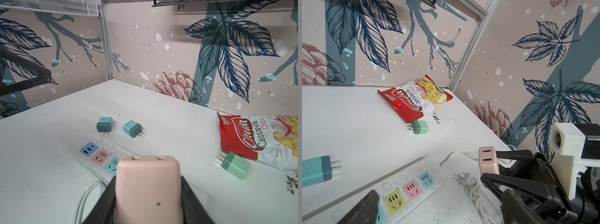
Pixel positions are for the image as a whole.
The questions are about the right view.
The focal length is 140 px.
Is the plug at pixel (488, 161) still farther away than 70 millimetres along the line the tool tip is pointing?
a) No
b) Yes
b)
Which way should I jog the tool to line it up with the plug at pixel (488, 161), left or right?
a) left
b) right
b)
